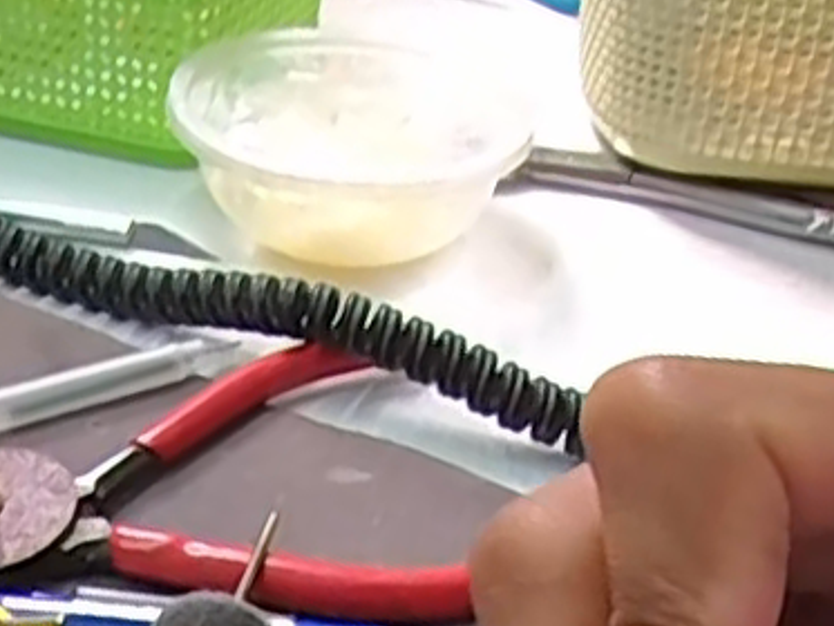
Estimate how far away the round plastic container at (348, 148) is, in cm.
38.6
